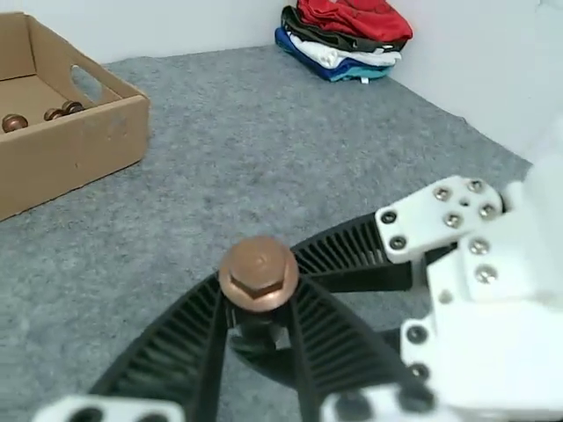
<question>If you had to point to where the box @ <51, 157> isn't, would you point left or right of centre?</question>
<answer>Right</answer>
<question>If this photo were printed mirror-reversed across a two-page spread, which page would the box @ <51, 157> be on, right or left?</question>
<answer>Right</answer>
